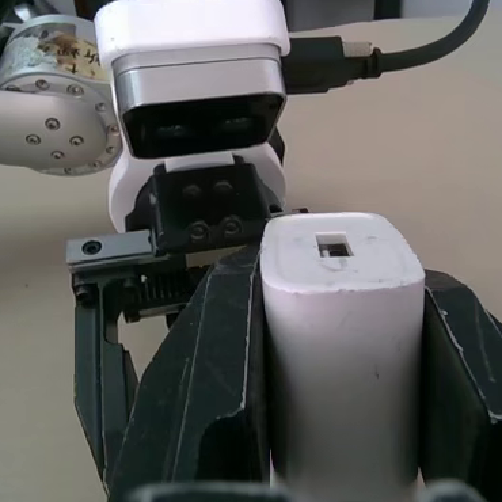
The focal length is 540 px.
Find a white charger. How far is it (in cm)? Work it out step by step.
Location: (341, 273)
Opposite edges: (274, 375), (418, 371)
Size in pixels = sqrt((418 - 274)**2 + (375 - 371)**2) = 144 px
Physical size ~ 2.0 cm
Distance = focal length * physical size / size in pixels = 540 * 2.0 / 144 = 7.5 cm
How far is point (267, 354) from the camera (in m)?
0.07
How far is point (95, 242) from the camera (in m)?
0.16
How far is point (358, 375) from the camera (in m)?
0.07
